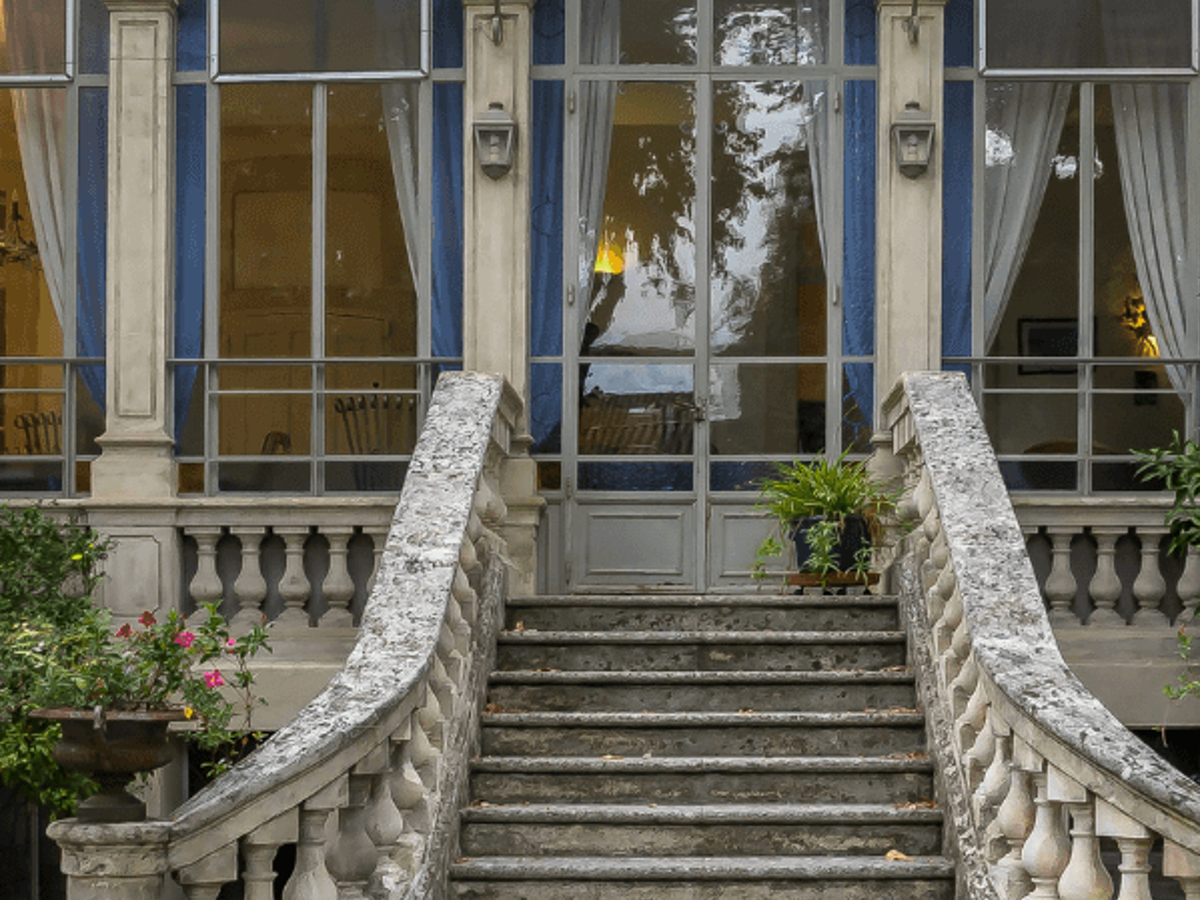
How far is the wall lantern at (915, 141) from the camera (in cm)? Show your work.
Opposite edges: (915, 104), (906, 178)
True size ~ 36.9 cm
Size in the image = sqrt((915 - 906)**2 + (178 - 104)**2) = 75 px
Focal length ~ 2510 px
Depth = focal length * true size / size in the image = 2510 * 36.9 / 75 = 1234.9 cm
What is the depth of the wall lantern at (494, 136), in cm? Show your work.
Opposite edges: (491, 103), (498, 180)
True size ~ 38.2 cm
Size in the image = sqrt((498 - 491)**2 + (180 - 103)**2) = 77 px
Depth = focal length * true size / size in the image = 2510 * 38.2 / 77 = 1245.2 cm
